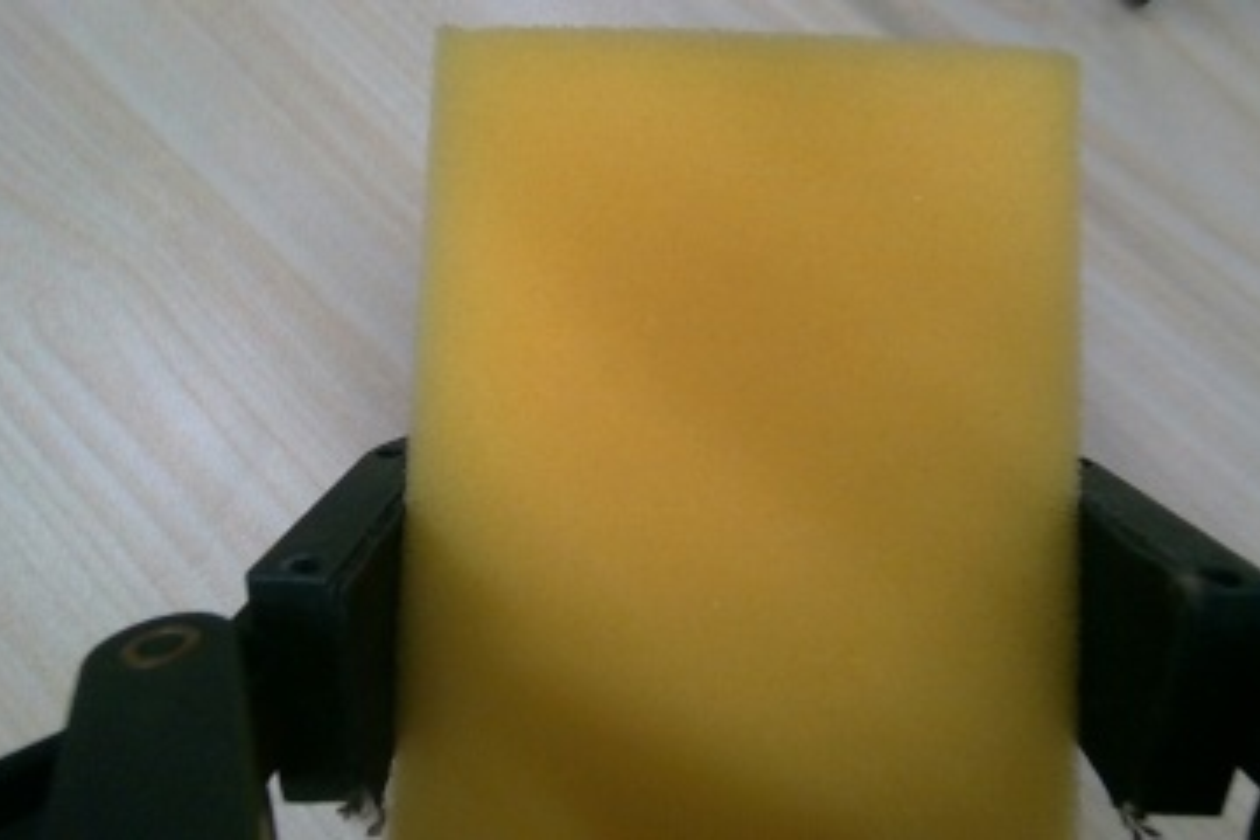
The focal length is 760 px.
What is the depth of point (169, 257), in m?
0.134
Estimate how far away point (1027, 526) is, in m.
0.073
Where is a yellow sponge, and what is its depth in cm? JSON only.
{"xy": [740, 635], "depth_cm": 7.2}
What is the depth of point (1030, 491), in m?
0.073
